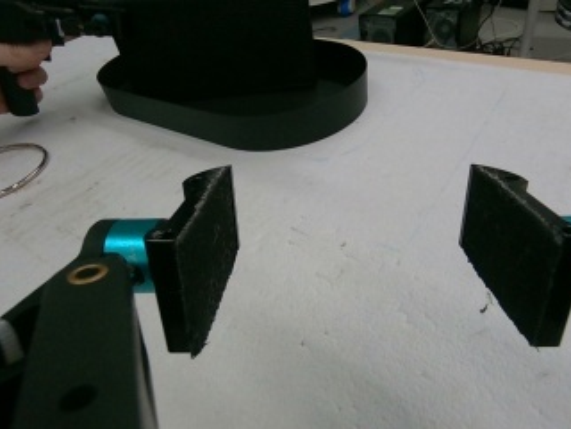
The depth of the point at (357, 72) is 34.4 cm.
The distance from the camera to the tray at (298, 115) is 27.9 cm.
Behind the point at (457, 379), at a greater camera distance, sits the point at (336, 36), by 232.9 cm.
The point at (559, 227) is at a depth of 7.2 cm.
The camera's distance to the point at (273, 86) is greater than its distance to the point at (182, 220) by 29.3 cm.
